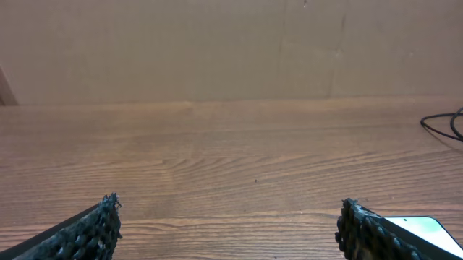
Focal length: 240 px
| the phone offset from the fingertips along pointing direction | 12.5 cm |
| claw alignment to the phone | 22.6 cm right, 15.0 cm down |
